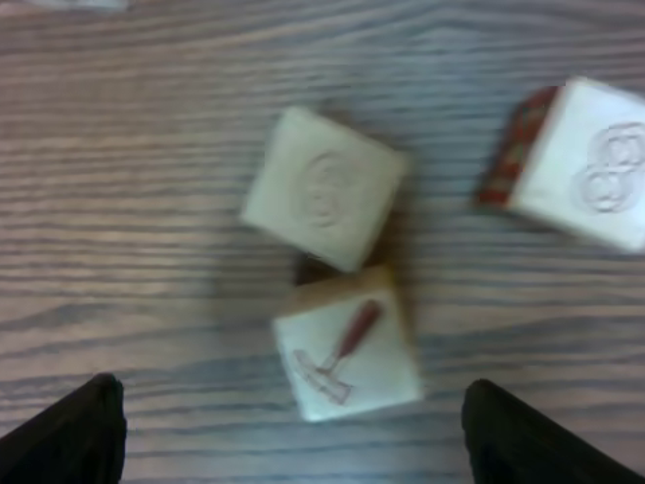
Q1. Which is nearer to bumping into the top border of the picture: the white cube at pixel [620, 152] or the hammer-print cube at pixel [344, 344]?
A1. the white cube

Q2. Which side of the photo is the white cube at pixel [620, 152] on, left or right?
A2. right

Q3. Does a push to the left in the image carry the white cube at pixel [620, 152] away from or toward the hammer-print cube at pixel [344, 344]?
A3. toward

